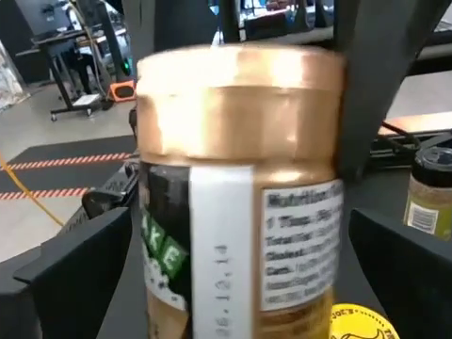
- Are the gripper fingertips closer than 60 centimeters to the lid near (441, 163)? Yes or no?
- Yes.
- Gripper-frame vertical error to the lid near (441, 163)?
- 0.035 meters down.
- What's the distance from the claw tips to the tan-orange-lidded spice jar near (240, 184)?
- Approximately 0.046 meters.
